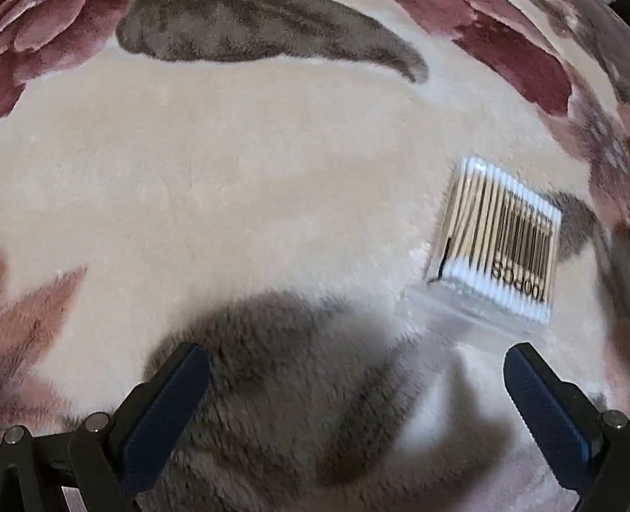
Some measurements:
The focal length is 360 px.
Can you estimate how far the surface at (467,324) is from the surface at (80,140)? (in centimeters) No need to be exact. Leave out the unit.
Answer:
26
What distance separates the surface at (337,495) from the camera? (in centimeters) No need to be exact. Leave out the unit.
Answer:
12
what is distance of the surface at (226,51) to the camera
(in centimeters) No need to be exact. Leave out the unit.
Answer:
23
